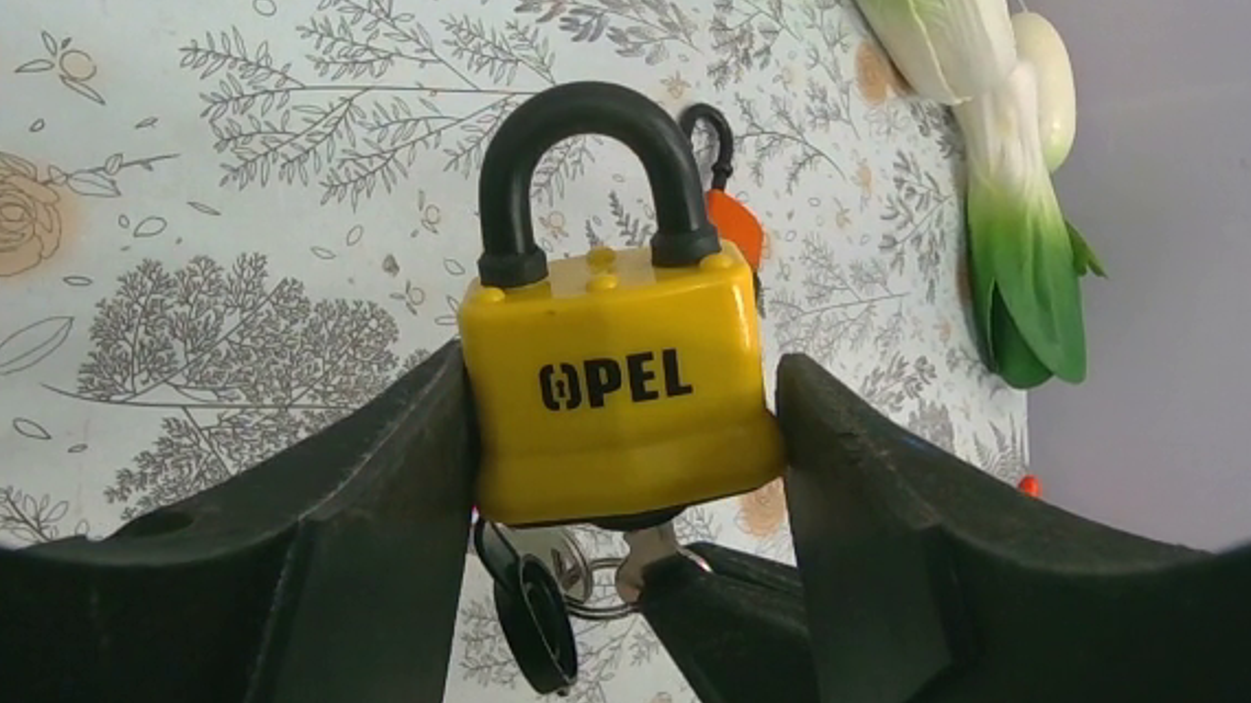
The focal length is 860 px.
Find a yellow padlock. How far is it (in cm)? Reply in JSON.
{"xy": [615, 363], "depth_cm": 12.4}
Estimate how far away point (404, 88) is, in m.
0.288
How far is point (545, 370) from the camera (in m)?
0.125
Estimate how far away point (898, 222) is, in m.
0.546
